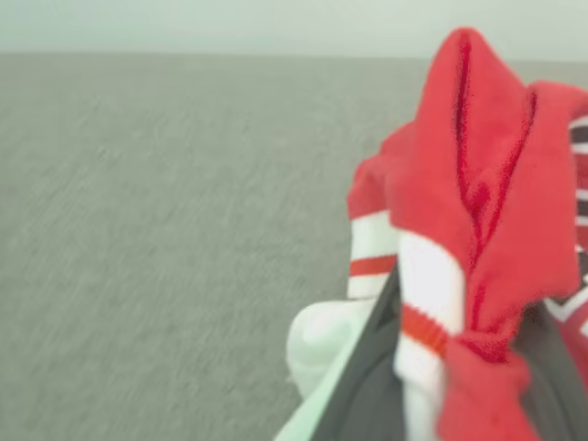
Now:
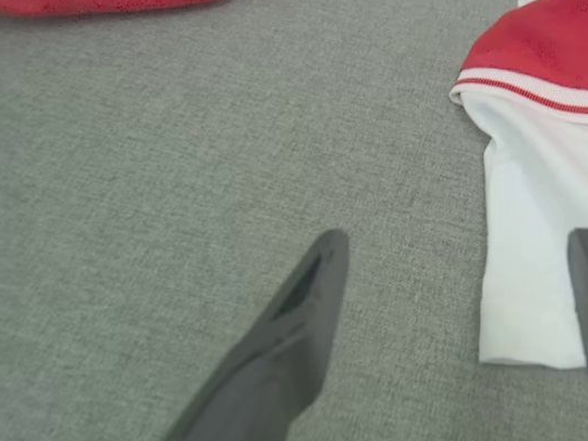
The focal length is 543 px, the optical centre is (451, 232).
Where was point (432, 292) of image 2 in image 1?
out of view
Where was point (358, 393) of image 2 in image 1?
out of view
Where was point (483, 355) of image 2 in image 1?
out of view
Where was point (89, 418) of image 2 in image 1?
out of view
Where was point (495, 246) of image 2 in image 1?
out of view
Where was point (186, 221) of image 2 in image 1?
out of view
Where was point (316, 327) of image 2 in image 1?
moved
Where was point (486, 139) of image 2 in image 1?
out of view
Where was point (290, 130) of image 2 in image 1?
out of view
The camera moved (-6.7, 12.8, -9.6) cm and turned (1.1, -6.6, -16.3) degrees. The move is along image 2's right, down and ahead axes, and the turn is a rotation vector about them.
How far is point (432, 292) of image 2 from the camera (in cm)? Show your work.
In image 1: out of view, so can't triangulate
Depth by eye ≈ 17.4 cm
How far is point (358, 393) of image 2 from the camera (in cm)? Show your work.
In image 1: out of view, so can't triangulate
Depth by eye ≈ 15.2 cm
